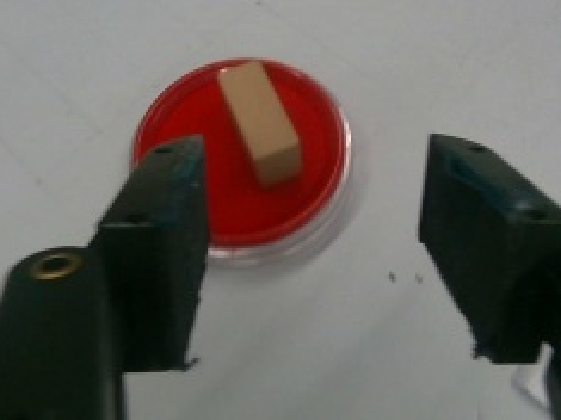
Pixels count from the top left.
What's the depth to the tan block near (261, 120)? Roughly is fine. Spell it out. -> sixteen centimetres
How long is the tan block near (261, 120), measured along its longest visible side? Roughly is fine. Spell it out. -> four centimetres
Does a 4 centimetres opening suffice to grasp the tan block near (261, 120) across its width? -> yes
